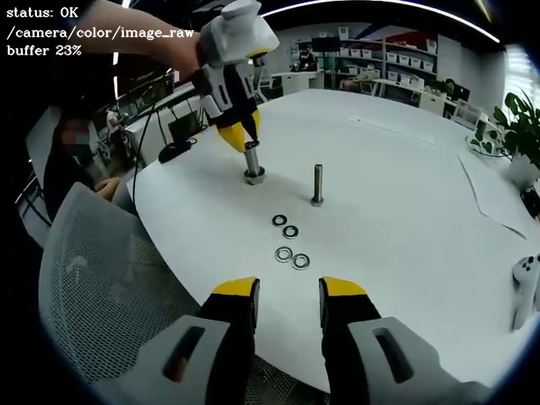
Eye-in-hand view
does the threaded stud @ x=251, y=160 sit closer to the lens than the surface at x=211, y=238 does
no

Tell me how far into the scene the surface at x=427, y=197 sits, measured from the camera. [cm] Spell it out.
twenty-two centimetres

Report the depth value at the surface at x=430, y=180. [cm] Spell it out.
twenty-five centimetres

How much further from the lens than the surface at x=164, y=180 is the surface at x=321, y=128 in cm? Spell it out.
nine centimetres

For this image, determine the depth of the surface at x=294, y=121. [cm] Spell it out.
fifty-one centimetres

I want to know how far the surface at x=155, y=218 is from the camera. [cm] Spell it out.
twenty-six centimetres

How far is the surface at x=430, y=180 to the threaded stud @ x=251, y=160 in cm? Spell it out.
thirty-three centimetres

